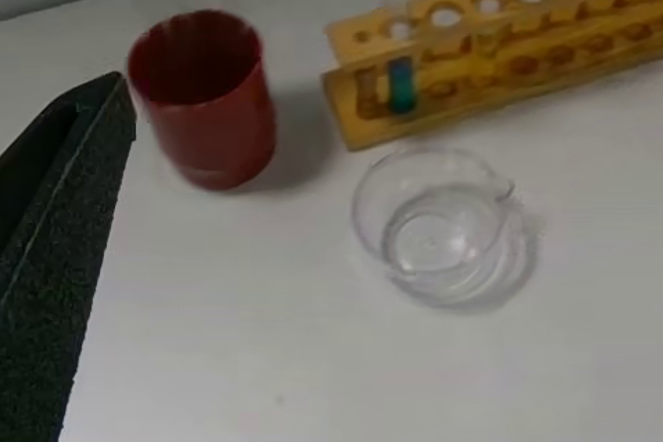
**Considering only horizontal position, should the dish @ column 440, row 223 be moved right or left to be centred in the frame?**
left

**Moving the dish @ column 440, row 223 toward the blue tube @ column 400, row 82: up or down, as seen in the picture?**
up

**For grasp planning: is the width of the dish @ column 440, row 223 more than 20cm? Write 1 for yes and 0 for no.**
0

